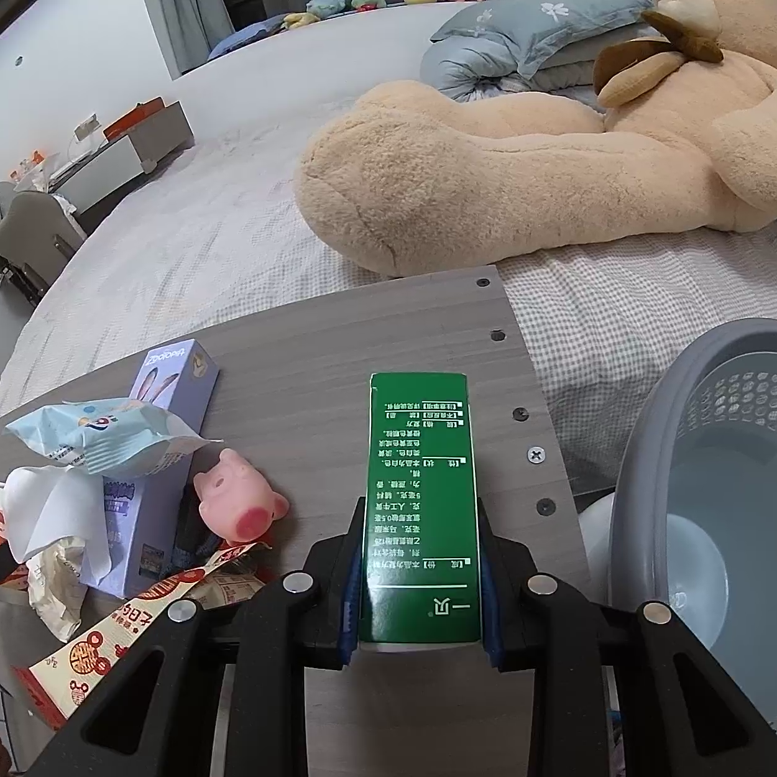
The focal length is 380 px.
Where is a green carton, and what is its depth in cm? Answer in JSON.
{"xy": [421, 520], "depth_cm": 9.5}
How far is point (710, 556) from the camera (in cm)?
30.0
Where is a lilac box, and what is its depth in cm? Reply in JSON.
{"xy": [176, 377], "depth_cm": 18.0}
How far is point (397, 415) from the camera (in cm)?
10.9
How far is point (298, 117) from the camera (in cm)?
98.7
